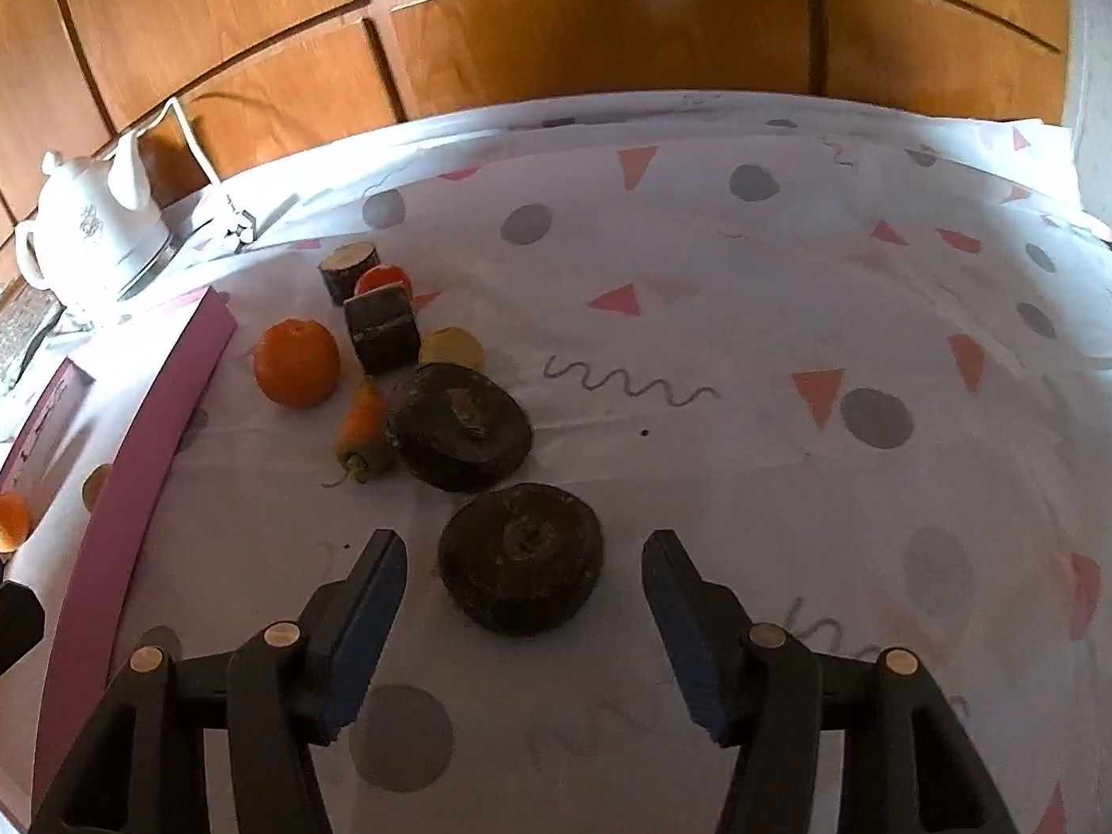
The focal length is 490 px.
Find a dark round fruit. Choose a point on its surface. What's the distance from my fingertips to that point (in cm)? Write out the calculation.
Where the fingertips would meet: at (527, 540), depth ≈ 12.9 cm
Dark round fruit: at (519, 567), depth ≈ 11.9 cm
Forward = object depth - fingertip depth = 11.9 - 12.9 = -1.0 cm
Right of the fingertips ≈ -0.2 cm
Down from the fingertips ≈ 0.4 cm
Total distance = sqrt(forward^2 + right^2 + down^2) = sqrt((-1.0)^2 + (-0.2)^2 + 0.4^2) = 1.1 cm
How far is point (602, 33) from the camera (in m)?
0.323
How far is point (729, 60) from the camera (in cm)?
32.1
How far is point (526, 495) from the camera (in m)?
0.134
